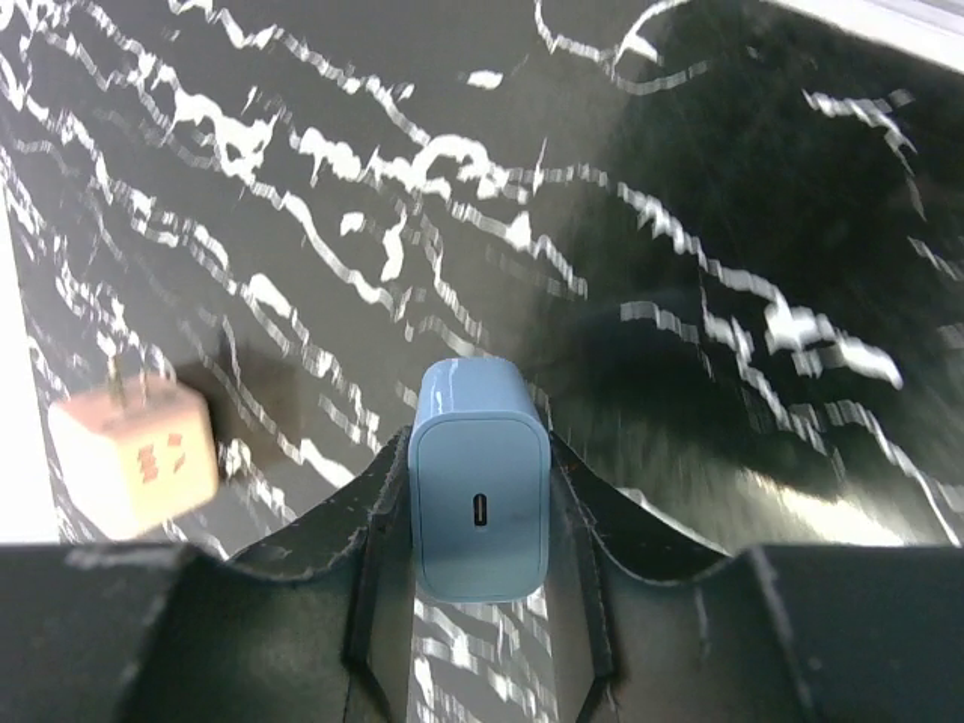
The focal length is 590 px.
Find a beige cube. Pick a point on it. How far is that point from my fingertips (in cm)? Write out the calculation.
Where the fingertips would meet: at (480, 444), depth ≈ 14.9 cm
Beige cube: at (139, 460), depth ≈ 27.4 cm
Ahead = object depth - fingertip depth = 27.4 - 14.9 = 12.5 cm
Right of the fingertips ≈ -16.2 cm
Down from the fingertips ≈ 2.4 cm
Total distance = √(ahead² + right² + down²) = √(12.5² + (-16.2)² + 2.4²) = 20.6 cm
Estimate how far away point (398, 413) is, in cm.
21.2
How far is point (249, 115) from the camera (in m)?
0.213
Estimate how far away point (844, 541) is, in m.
0.132
